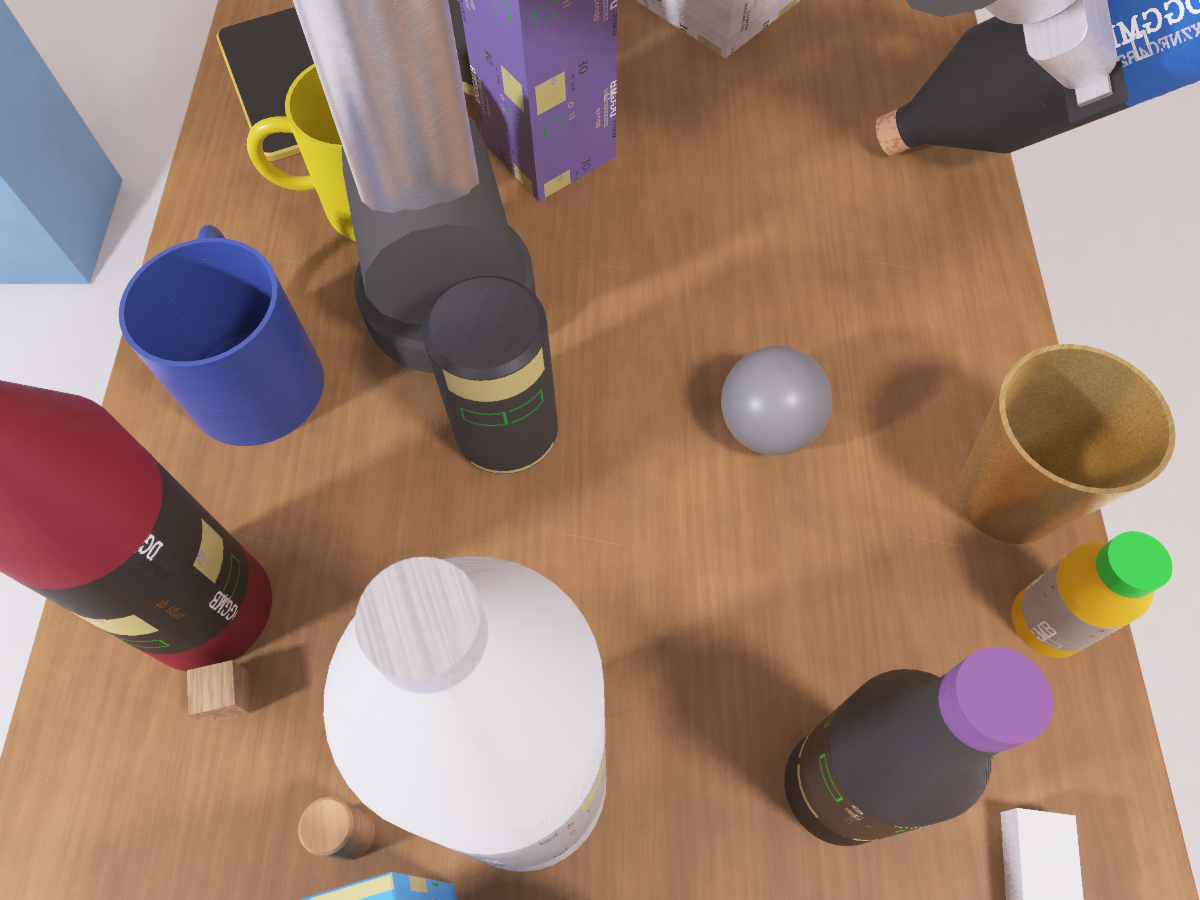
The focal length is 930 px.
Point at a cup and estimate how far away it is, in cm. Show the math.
Position in the image: (1068, 435)
Edges: (958, 485), (1154, 384)
Size in the image = √((1154 − 958)² + (485 − 384)²) = 220 px
Real size ≈ 11.7 cm
Distance from the camera = focal length × real size / size in the image = 930 × 11.7 / 220 = 49.5 cm
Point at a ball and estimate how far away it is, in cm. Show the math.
Position in the image: (776, 400)
Edges: (721, 400), (831, 400)
Size in the image = 831 − 721 = 110 px
Real size ≈ 6.4 cm
Distance from the camera = focal length × real size / size in the image = 930 × 6.4 / 110 = 54.1 cm
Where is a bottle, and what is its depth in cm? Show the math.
Position in the image: (1091, 593)
Edges: (1070, 553), (1114, 631)
Size in the image = √((1114 − 1070)² + (631 − 553)²) = 90 px
Real size ≈ 4.4 cm
Distance from the camera = focal length × real size / size in the image = 930 × 4.4 / 90 = 45.5 cm
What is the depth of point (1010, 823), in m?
0.476
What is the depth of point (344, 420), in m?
0.600
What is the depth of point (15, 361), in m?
1.390
